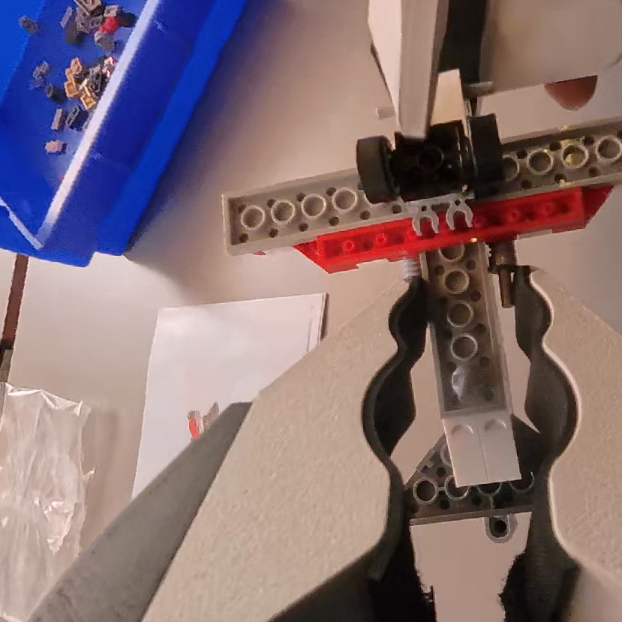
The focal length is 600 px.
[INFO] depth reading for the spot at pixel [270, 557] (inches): 2.9
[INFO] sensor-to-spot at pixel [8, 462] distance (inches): 17.7
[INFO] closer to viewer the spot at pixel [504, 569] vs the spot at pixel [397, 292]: spot at pixel [397, 292]
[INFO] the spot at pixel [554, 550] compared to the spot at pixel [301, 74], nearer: spot at pixel [554, 550]
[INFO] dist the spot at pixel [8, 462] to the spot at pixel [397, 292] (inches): 15.7
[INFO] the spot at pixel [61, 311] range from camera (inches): 18.2
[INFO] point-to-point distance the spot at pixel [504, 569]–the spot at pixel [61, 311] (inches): 14.0
